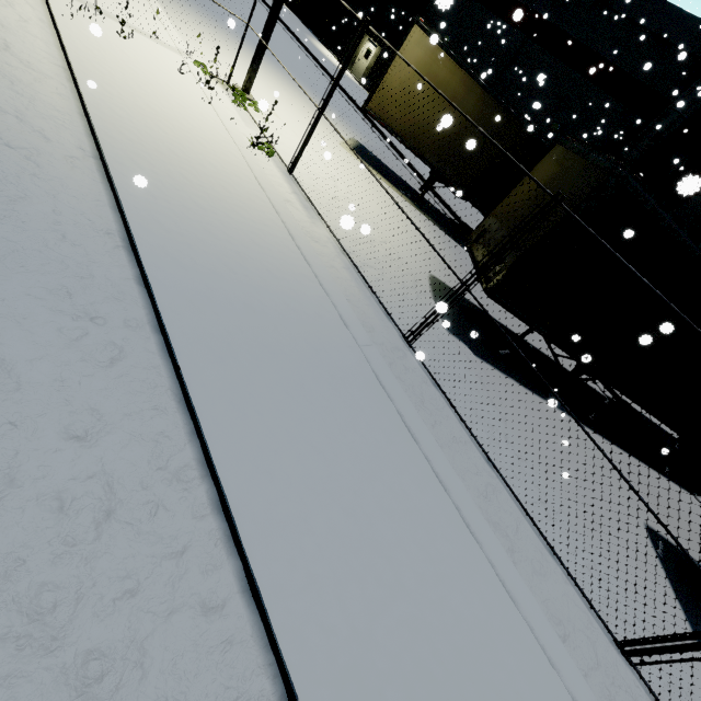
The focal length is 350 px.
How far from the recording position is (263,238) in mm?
5395

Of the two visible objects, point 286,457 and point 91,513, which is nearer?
point 91,513

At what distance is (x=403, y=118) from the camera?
1189 centimetres

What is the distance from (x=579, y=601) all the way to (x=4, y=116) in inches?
368

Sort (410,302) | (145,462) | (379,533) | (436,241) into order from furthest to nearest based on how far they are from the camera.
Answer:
(436,241), (410,302), (379,533), (145,462)

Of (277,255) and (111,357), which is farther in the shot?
(277,255)

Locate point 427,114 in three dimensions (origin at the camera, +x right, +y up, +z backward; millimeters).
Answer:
(2573, 7866, -11680)

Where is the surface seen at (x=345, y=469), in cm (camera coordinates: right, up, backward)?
(-5, -121, -358)

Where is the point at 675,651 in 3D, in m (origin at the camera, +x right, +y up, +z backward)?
(3.81, -3.53, -4.11)

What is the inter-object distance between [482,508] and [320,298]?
368 centimetres

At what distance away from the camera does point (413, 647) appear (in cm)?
288

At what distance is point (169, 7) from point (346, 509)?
51.9 feet

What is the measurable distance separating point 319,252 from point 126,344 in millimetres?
4005

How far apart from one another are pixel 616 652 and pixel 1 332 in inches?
293

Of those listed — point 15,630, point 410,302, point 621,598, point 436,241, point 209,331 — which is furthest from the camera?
point 436,241

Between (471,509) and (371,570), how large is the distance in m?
1.71

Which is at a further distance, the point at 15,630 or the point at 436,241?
the point at 436,241

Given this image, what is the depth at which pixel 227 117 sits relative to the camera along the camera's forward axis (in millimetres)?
7465

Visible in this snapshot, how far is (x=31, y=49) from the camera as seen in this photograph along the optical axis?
525 cm

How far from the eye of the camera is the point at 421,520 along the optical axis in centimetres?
373

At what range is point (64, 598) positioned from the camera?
2.04m

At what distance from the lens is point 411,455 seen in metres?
4.29

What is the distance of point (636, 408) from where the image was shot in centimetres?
1278
